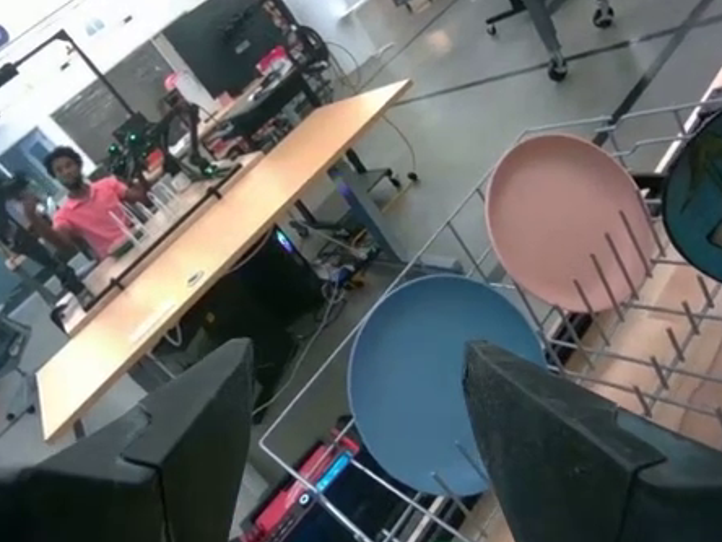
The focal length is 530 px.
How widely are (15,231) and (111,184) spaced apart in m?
0.51

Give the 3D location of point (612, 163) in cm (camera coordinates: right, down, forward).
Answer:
(27.8, -12.0, 61.2)

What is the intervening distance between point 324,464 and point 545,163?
3.236 feet

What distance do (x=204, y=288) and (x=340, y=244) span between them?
1.44 m

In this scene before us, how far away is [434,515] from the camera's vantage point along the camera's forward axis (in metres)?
0.48

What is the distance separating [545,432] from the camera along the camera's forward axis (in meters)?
0.08

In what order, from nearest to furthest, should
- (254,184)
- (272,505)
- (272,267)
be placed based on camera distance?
(272,505) → (254,184) → (272,267)

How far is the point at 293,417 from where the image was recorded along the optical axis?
85.39 inches

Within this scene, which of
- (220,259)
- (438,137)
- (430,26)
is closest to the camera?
(220,259)

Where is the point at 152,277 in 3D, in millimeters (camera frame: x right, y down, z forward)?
(-833, 26, 2027)

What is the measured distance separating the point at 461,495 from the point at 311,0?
216.03 inches

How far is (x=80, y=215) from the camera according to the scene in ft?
8.32

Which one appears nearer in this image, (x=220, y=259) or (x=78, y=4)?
(x=220, y=259)

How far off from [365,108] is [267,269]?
3.025ft

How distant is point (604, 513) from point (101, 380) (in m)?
1.71

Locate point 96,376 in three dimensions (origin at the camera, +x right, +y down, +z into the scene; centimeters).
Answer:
(-82.5, 33.0, 156.9)

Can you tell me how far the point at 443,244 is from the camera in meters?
2.51

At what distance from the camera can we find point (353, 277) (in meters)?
2.75

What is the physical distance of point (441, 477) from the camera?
1.513 ft

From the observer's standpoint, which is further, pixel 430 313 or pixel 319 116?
pixel 319 116

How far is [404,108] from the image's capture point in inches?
169.54

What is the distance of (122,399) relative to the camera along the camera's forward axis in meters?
3.17

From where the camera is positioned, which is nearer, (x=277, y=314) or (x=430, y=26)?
(x=277, y=314)
